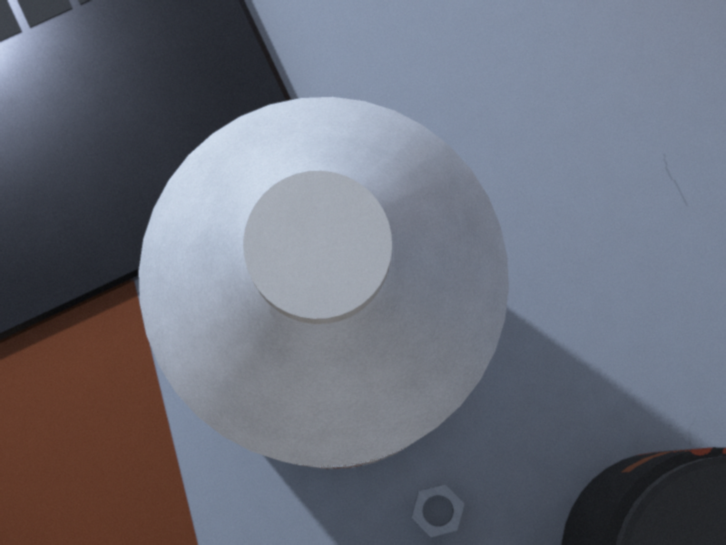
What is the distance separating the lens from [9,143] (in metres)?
0.74

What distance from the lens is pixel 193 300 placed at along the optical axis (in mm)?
483

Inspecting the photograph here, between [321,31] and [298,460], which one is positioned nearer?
[298,460]

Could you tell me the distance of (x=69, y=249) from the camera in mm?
732

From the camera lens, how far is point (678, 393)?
29.15 inches

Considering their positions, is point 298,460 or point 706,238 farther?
point 706,238

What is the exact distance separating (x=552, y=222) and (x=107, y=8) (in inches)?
6.71

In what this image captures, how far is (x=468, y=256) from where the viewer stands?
49.1 cm

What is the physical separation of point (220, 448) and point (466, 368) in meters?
0.25

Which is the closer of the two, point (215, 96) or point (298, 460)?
point (298, 460)

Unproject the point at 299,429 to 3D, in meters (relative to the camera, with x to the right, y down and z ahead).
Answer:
(-0.014, 0.036, 0.492)

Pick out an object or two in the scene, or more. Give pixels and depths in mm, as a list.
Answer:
- bottle (323, 282): 432 mm

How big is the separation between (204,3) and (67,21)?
0.05 meters

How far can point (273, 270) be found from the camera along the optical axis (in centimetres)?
43.2

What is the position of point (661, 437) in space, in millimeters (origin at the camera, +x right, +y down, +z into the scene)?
(103, 57, 739)

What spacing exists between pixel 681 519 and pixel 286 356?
0.17m

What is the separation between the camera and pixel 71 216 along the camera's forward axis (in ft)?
2.41

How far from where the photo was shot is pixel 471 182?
509mm
